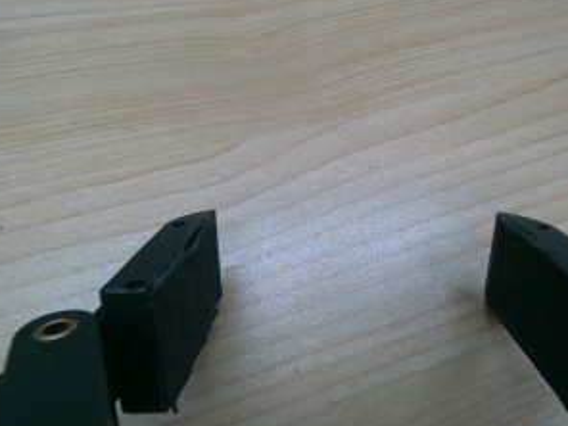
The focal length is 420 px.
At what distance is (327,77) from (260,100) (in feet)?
0.08

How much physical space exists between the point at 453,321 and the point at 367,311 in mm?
22

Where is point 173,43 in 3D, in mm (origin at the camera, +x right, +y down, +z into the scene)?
(-40, -62, 156)

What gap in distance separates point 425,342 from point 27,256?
0.11 m

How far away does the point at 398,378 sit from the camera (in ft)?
0.31

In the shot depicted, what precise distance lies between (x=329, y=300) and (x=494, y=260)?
4.1 cm

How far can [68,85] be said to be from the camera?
0.479 ft

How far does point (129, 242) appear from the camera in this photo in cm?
11.6

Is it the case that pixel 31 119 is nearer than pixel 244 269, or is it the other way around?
pixel 244 269

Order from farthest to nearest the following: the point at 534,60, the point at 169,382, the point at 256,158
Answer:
the point at 534,60, the point at 256,158, the point at 169,382

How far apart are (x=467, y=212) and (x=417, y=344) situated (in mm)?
43

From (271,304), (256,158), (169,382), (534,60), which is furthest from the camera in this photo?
(534,60)

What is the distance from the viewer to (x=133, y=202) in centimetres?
12.2

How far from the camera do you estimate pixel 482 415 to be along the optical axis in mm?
91

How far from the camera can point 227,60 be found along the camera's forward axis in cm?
15.1

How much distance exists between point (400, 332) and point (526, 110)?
0.302 ft

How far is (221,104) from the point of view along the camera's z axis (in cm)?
14.0

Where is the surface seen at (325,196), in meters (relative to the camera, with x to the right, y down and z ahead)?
(0.012, -0.005, 0.122)

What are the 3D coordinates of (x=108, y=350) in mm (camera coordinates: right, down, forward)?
(-27, 21, 66)

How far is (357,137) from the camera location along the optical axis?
0.434 ft

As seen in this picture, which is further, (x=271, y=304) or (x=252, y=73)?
(x=252, y=73)

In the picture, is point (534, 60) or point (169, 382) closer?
point (169, 382)

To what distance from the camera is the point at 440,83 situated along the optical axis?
0.14 meters
